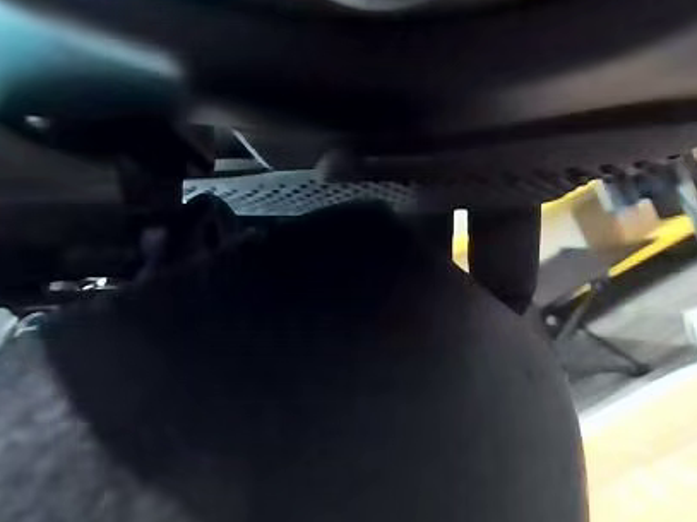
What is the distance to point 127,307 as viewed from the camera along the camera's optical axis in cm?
5.9

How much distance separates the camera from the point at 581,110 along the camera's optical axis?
0.057m

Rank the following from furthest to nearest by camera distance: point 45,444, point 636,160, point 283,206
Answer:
point 283,206, point 636,160, point 45,444

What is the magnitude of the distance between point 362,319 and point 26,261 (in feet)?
0.140

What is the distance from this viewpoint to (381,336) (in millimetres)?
68

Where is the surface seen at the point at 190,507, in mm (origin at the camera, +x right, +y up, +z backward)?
(-15, -23, -46)

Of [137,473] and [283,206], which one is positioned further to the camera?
[283,206]

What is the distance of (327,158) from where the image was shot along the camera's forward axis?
0.215 ft

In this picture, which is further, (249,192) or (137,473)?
(249,192)

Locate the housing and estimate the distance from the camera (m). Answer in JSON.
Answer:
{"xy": [291, 493], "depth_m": 0.051}

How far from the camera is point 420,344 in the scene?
2.75 inches

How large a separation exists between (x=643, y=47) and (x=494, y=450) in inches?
1.95

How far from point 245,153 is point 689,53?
53mm

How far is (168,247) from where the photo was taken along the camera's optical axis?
68 millimetres

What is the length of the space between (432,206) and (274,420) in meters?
0.046

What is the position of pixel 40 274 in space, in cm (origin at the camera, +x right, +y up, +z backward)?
(-3.9, -0.2, -6.4)

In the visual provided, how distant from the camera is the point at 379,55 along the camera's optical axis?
0.173ft

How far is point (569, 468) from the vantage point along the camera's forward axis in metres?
0.079
